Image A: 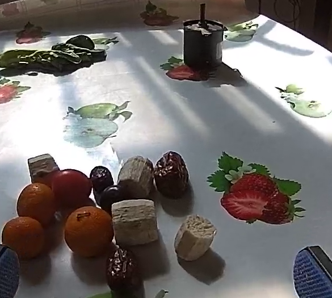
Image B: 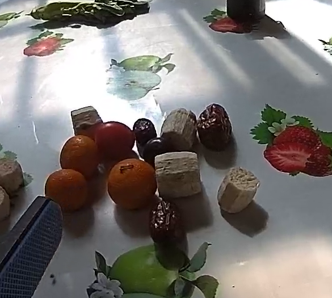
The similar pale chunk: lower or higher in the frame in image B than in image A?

Higher

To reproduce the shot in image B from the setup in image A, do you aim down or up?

Down

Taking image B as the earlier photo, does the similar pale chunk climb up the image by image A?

No

